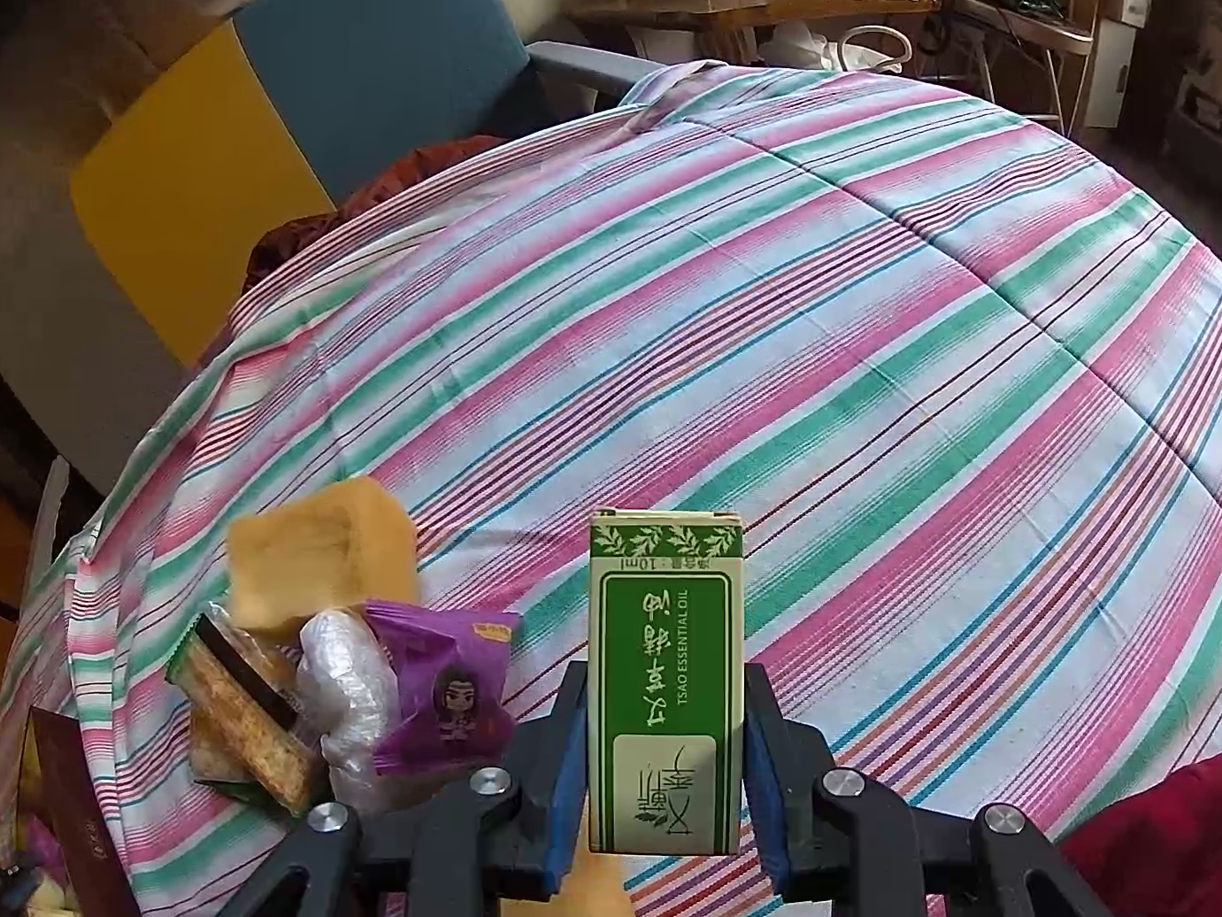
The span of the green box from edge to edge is 2.9 centimetres.
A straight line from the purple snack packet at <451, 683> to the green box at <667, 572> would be 10.7 centimetres long.
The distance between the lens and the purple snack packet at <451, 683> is 17.0 centimetres.
